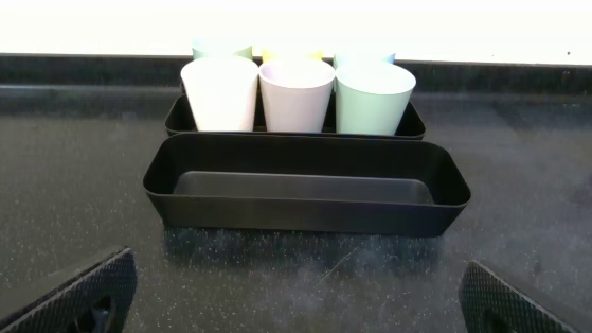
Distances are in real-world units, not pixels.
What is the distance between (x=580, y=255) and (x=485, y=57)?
29.2 cm

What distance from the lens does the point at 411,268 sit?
0.870 ft

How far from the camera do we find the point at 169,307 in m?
0.229

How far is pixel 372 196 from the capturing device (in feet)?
1.071

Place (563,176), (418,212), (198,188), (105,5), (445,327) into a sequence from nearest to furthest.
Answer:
(445,327)
(418,212)
(198,188)
(563,176)
(105,5)

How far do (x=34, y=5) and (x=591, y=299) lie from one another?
664 mm

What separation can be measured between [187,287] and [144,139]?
0.214 meters

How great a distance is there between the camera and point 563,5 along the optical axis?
44.5 centimetres

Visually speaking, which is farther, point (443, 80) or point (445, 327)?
point (443, 80)

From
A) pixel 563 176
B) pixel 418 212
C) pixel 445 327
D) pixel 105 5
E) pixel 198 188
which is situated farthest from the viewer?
pixel 105 5

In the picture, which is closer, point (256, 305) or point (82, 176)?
point (256, 305)

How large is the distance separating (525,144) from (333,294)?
1.068ft

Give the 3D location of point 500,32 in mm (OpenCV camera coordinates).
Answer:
(266, -174, 457)

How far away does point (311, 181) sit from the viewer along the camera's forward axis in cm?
33.9

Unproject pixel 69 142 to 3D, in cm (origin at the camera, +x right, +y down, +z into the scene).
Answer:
(-25.8, -2.7, 37.7)

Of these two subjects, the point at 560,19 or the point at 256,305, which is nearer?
the point at 256,305

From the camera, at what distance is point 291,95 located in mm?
324

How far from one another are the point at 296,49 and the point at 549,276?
1.115 ft

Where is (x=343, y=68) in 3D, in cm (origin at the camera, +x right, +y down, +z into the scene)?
(5.0, -10.4, 36.9)

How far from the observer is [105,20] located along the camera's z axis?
451 mm

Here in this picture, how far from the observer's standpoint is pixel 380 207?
10.56 inches

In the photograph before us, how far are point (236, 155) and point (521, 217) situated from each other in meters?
0.269

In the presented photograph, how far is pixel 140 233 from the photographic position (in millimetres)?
279
